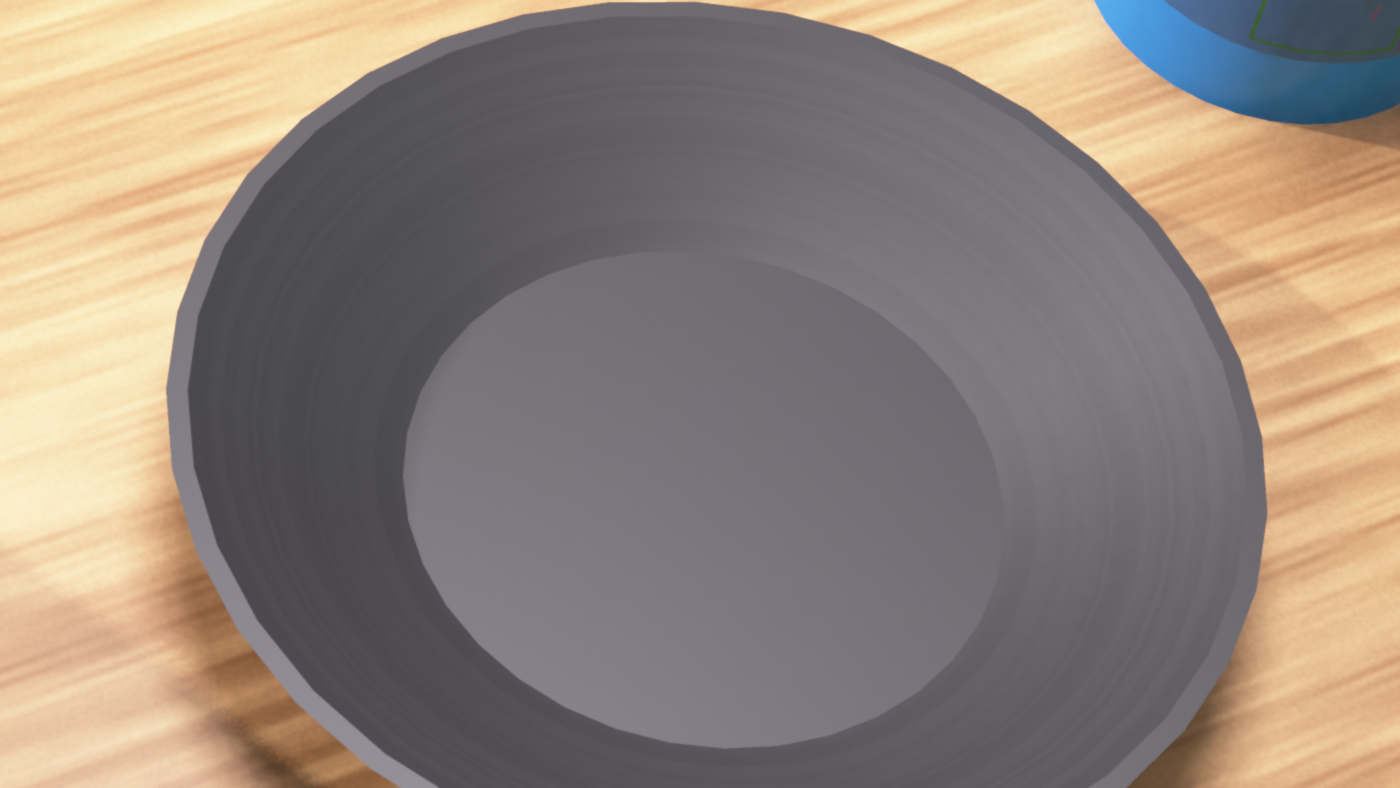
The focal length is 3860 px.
Report the depth value at the plate @ column 712, row 421.
569 millimeters
Estimate depth: the spot at column 920, row 626.
552 millimeters
Let me know the depth of the spot at column 1334, row 349.
600 millimeters
From where this photo was taken, how far away is the spot at column 738, row 336?
579 millimeters
